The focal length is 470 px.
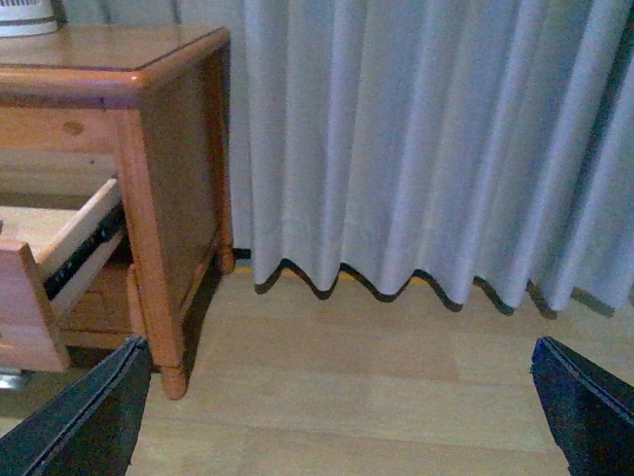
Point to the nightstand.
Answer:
(77, 54)

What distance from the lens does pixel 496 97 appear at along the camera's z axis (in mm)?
746

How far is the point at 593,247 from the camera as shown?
909mm

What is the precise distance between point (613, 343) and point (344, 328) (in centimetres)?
50.5

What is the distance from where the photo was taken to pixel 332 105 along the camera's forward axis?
0.785m

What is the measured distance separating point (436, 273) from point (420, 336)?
135 mm

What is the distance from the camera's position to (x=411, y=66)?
75.0 centimetres

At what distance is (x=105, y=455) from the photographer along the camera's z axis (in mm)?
79

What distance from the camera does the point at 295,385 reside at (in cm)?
78.4

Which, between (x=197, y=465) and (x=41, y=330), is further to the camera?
(x=197, y=465)

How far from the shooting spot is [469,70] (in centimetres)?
76.2

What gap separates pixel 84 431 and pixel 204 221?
761 mm

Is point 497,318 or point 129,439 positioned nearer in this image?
point 129,439

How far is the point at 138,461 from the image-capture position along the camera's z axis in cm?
65.0

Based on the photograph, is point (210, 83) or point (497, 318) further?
point (497, 318)

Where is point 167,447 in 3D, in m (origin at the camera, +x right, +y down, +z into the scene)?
(-0.220, 0.306, 0.671)

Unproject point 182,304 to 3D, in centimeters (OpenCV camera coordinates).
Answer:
(-19.7, 9.7, 68.1)

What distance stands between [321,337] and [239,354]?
159 mm
